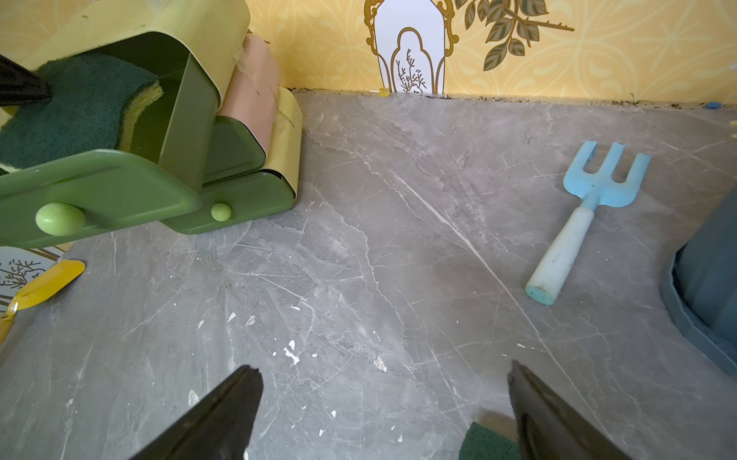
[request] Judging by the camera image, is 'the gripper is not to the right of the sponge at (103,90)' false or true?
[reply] false
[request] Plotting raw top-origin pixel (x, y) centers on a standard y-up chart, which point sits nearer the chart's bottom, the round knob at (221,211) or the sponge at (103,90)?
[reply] the sponge
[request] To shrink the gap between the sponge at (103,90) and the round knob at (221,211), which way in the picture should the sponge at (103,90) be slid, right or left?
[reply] right
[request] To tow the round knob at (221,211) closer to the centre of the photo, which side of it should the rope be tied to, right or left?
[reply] right
